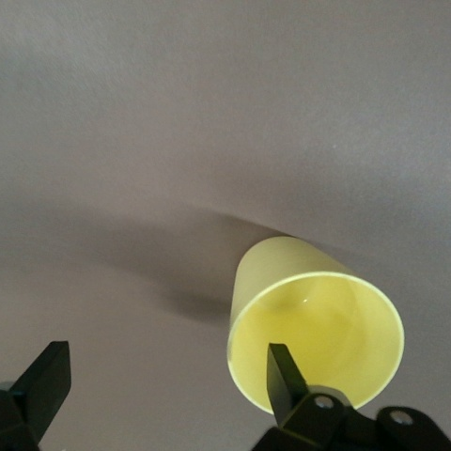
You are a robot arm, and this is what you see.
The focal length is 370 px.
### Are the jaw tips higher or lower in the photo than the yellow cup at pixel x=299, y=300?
The jaw tips are lower in the photo.

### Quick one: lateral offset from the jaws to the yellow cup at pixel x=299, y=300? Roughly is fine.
From here, 0.08 m to the right.

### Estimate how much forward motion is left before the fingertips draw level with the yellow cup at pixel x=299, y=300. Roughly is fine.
Roughly 0.08 m.

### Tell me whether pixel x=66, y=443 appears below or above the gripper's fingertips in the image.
In the image, pixel x=66, y=443 is below the gripper's fingertips.

